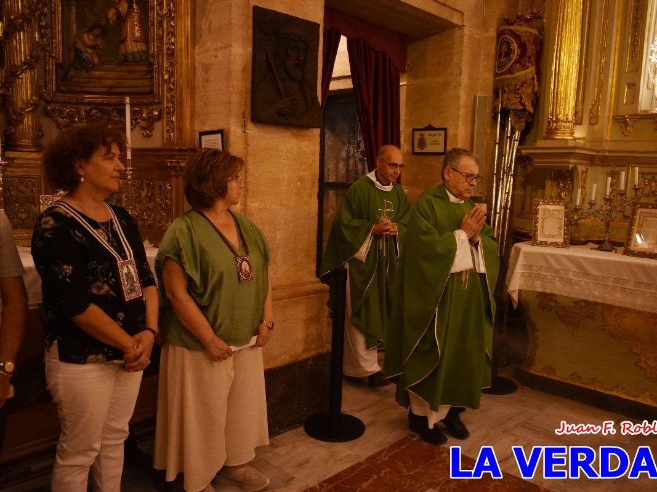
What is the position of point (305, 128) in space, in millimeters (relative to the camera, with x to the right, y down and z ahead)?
(-144, -744, 3606)

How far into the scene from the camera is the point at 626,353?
4.04 m

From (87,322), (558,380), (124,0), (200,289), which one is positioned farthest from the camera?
(558,380)

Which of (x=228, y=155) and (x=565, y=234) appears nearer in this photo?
(x=228, y=155)

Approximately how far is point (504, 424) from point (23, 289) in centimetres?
302

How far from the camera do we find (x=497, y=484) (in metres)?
2.99

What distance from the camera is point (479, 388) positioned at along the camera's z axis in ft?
11.3

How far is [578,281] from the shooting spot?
4107 millimetres

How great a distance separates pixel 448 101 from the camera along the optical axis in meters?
5.52

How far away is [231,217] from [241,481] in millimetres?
1328

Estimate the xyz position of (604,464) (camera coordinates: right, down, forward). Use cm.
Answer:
(160, 126, 324)

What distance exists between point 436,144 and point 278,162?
8.63 feet

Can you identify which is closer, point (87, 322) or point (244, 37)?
point (87, 322)

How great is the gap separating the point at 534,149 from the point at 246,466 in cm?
365

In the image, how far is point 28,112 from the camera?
3.48 metres

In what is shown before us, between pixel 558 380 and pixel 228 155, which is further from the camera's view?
pixel 558 380

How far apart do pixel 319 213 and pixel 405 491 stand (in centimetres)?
398

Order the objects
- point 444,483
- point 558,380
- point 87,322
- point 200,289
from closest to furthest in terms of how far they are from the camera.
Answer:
point 87,322
point 200,289
point 444,483
point 558,380

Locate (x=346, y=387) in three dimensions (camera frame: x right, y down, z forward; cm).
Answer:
(15, 111, 448)

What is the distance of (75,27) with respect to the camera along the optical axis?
11.9 ft

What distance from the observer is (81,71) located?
11.9ft

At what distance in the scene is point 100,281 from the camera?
6.79 feet

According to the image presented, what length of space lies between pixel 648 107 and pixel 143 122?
4.12 meters
